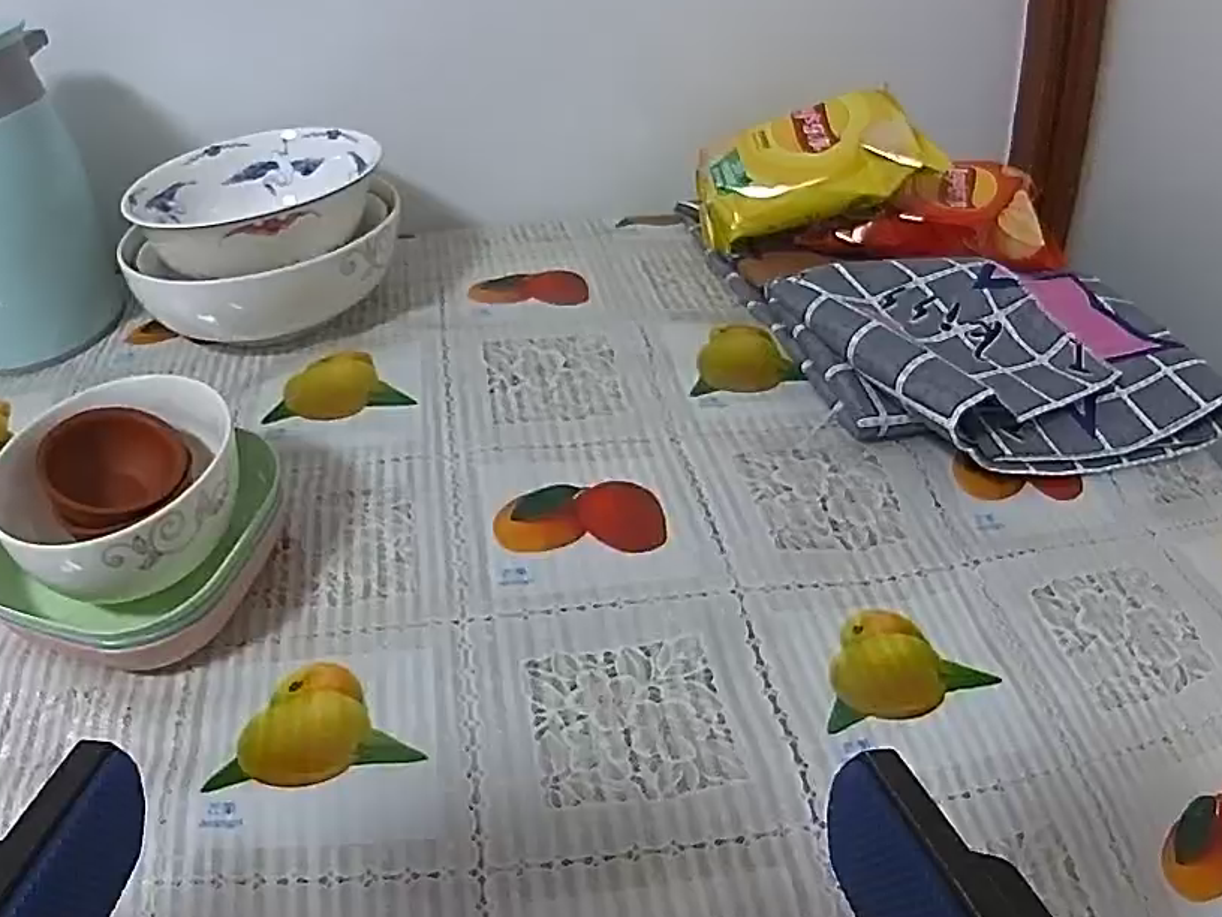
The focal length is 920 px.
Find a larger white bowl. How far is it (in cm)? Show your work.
Pixel: (261, 300)
Opposite edges: (139, 306), (394, 246)
Apparent size = sqrt((394 - 139)^2 + (306 - 246)^2) = 262 px
Real size: about 16.5 cm
Distance = focal length * real size / apparent size = 920 * 16.5 / 262 = 57.9 cm
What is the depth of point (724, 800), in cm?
31.9
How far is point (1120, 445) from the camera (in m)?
0.43
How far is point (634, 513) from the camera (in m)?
0.44
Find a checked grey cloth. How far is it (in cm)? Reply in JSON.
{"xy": [1010, 367], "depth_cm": 47.3}
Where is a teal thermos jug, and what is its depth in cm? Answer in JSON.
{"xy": [6, 203], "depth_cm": 52.3}
